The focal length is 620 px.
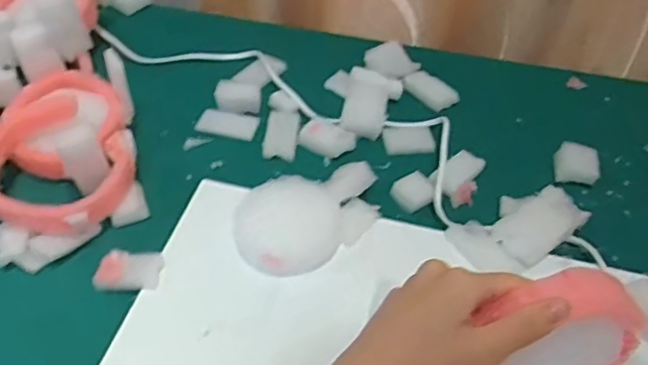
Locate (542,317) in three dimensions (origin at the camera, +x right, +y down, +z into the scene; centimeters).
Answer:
(10.4, 6.5, 29.5)

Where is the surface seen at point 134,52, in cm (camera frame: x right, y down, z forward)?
(-19.8, -13.6, 64.4)

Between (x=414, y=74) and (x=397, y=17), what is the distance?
3.65 inches

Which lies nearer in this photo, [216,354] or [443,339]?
[443,339]

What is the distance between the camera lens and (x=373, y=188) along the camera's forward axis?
1.754 feet

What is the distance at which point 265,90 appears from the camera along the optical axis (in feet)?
2.037

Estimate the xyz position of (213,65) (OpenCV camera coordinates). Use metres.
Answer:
(-0.115, -0.121, 0.642)

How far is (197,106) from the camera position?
59.2cm

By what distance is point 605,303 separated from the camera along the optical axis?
0.334 metres

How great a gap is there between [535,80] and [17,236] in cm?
52.3

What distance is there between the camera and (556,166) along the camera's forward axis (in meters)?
0.552

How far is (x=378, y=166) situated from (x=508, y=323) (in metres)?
0.273

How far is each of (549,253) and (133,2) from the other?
1.717 feet

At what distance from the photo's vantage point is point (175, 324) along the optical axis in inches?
16.50

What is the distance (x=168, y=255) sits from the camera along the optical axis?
45.8cm

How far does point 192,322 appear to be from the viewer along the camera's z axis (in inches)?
16.58

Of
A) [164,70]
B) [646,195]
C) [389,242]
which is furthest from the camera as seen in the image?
[164,70]

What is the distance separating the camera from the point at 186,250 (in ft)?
1.514

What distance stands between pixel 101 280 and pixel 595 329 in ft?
1.075

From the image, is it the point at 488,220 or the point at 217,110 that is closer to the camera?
the point at 488,220

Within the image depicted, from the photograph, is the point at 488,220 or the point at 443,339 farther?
the point at 488,220

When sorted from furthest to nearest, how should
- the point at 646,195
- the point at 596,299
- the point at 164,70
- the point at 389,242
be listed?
1. the point at 164,70
2. the point at 646,195
3. the point at 389,242
4. the point at 596,299

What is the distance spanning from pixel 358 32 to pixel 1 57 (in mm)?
370
